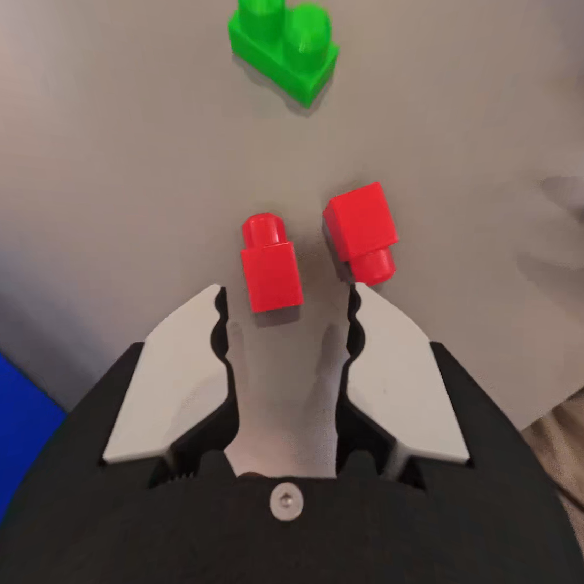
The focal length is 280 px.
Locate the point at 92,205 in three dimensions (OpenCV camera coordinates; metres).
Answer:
(-0.135, -0.057, 0.193)

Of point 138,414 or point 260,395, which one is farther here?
point 260,395

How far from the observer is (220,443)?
0.230 ft

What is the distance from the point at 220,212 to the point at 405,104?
0.149 metres

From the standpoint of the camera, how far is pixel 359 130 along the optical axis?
0.202 meters

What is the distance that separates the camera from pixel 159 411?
0.220 ft

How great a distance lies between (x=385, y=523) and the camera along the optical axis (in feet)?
0.145

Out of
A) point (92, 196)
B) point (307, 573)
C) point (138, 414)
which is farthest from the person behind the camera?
point (92, 196)

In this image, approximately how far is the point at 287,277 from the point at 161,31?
18.5 centimetres

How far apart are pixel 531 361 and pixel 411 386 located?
7.92 inches

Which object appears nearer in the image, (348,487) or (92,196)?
(348,487)

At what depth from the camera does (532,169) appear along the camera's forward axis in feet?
0.679

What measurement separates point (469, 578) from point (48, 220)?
0.260 meters

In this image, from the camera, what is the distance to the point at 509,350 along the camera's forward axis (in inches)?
8.17

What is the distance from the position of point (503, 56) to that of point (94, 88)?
27.9 cm

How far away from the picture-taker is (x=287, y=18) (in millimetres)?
175

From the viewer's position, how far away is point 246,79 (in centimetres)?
19.8

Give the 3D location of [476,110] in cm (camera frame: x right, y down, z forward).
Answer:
(13.0, -12.6, 20.5)

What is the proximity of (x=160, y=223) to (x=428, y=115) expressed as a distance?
0.201 meters

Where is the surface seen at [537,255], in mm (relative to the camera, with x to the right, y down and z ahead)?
(179, -26, 207)

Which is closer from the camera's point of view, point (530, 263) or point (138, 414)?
point (138, 414)

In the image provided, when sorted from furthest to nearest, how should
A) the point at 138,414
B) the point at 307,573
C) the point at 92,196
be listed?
the point at 92,196, the point at 138,414, the point at 307,573

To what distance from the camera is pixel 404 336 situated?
92mm
